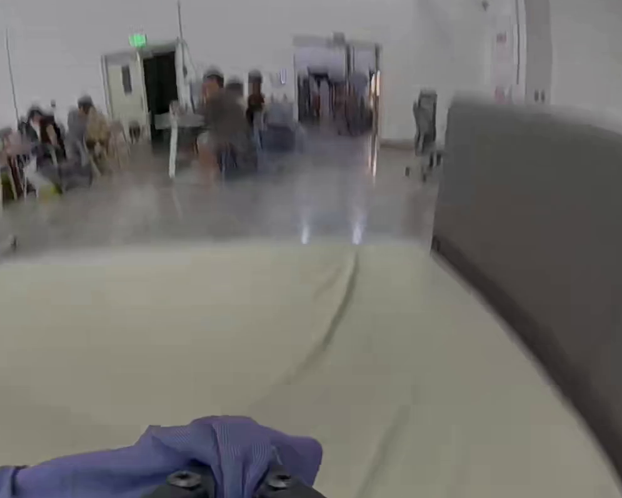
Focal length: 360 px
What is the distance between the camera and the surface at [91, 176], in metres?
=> 4.10
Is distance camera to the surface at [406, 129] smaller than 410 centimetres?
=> no
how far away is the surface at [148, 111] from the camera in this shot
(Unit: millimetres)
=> 5834
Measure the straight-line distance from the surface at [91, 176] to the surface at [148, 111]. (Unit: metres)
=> 2.34
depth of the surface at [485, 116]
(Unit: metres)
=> 0.85
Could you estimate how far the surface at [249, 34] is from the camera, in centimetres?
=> 574
